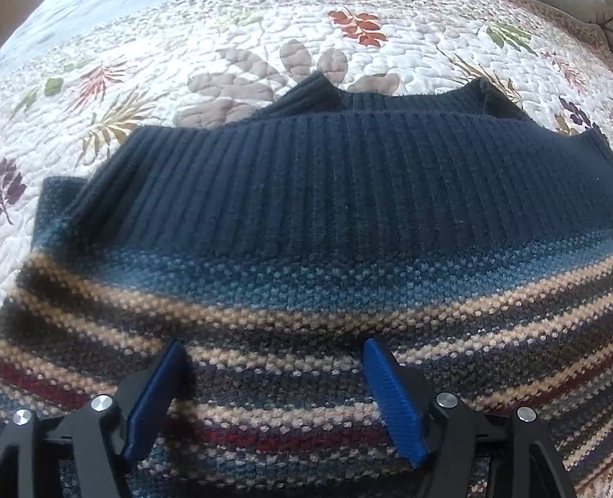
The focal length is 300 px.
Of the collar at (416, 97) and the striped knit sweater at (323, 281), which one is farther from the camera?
collar
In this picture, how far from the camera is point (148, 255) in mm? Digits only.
118
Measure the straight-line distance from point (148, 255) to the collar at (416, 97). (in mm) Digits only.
190
